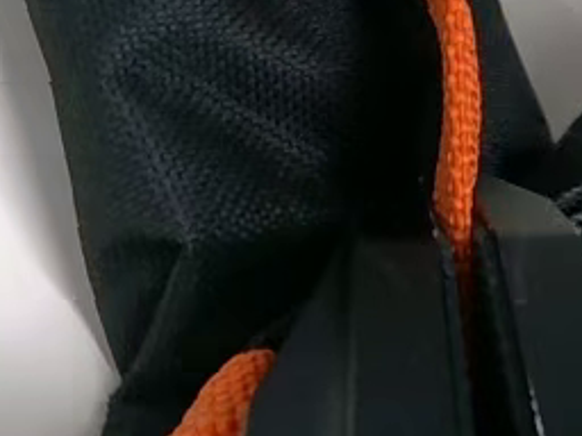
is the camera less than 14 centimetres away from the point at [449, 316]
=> yes
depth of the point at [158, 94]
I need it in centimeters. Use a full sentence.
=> The point at [158, 94] has a depth from the camera of 9.9 centimetres.
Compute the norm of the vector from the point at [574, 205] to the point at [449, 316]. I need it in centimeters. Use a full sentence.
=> The estimated distance from the point at [449, 316] to the point at [574, 205] is 4.5 centimetres.
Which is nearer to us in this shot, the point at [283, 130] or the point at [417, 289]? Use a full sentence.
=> Of the point at [283, 130] and the point at [417, 289], nearest the camera position is the point at [417, 289].
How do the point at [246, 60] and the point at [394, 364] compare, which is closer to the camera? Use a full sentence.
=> Between the point at [246, 60] and the point at [394, 364], the lens is nearest to the point at [394, 364].
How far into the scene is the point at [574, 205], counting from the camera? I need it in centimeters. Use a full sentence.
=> Relative to the camera, the point at [574, 205] sits at a depth of 10.8 centimetres.
